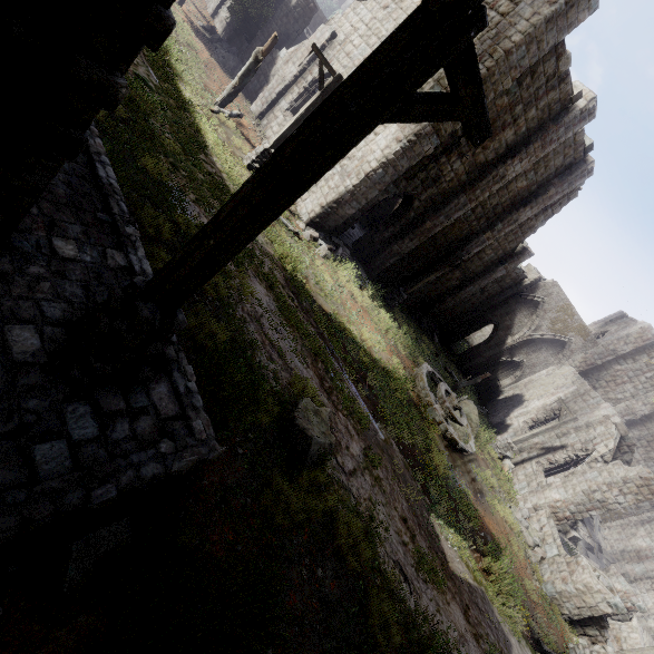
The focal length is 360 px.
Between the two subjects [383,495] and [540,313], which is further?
[540,313]

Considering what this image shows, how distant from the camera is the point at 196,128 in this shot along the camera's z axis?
1224cm

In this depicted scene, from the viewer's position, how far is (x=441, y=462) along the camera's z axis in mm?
12149

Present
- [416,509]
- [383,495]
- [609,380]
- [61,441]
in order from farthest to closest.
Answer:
[609,380], [416,509], [383,495], [61,441]

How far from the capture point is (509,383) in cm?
3141

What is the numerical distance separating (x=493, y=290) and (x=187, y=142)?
961 inches

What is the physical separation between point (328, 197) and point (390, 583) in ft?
45.0

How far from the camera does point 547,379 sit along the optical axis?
95.0ft

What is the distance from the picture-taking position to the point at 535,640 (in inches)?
417

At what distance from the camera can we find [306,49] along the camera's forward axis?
63.0 ft

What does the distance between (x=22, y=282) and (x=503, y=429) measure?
28801mm

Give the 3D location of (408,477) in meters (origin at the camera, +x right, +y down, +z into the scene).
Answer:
(2.28, 4.23, 10.00)

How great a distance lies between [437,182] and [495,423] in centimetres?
1911

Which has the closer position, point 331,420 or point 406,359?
point 331,420

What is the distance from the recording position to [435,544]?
9.15 metres

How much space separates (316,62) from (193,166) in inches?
508

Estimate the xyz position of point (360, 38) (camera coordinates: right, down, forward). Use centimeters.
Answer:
(162, -1400, 1740)

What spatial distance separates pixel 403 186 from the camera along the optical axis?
16.3 meters

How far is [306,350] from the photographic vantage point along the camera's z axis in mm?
9611

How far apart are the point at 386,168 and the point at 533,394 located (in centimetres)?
2259

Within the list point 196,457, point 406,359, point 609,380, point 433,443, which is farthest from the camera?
point 609,380

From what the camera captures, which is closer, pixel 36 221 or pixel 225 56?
pixel 36 221

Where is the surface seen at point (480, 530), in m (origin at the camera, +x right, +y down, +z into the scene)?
(5.20, 6.90, 12.03)
